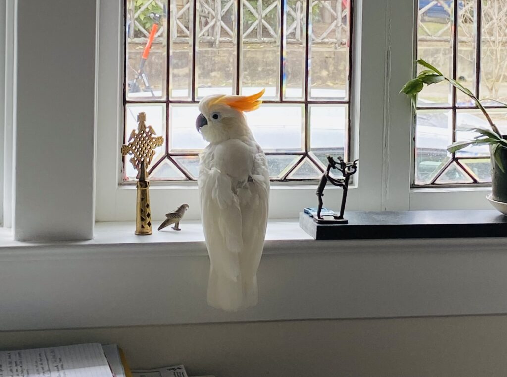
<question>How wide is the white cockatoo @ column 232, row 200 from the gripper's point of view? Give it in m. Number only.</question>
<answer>0.10</answer>
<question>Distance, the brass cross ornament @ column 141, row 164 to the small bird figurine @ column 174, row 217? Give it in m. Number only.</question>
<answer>0.10</answer>
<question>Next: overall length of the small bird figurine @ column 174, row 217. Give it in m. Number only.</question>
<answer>0.06</answer>
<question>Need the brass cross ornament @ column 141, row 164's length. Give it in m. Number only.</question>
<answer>0.20</answer>
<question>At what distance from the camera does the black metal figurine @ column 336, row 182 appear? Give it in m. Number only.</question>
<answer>1.61</answer>
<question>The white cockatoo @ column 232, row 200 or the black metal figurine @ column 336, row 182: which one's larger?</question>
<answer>white cockatoo</answer>
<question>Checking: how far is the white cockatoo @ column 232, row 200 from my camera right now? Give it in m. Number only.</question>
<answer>1.51</answer>
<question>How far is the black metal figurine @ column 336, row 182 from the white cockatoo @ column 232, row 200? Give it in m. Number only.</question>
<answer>0.19</answer>
